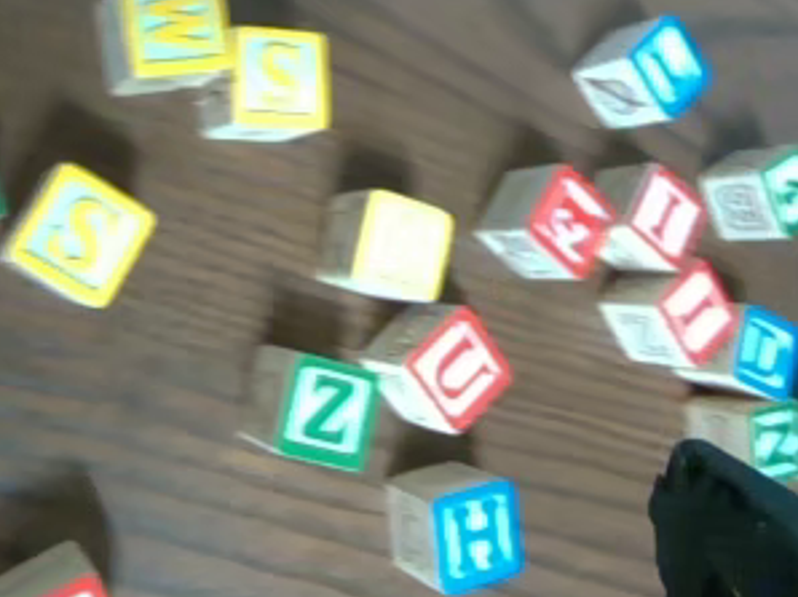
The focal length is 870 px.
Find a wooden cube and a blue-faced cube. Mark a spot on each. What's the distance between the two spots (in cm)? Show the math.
Wooden cube: pixel (453, 520), depth ≈ 27.0 cm
Blue-faced cube: pixel (644, 73), depth ≈ 31.9 cm
Offset in the image plane ≈ 16.6 cm
Depth offset = 31.9 - 27.0 = 4.9 cm
Total distance = √(offset in the image plane² + depth offset²) = √(16.6² + 4.9²) = 17.3 cm
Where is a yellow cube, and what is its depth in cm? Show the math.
Pixel: (269, 100)
Edge pixels: (212, 84), (328, 84)
Size in the image = 328 - 212 = 116 px
Real size ≈ 3.5 cm
Distance = focal length × real size / size in the image = 870 × 3.5 / 116 = 26.2 cm
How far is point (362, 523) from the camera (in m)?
0.290
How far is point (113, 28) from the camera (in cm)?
25.5
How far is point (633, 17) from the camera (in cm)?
35.9
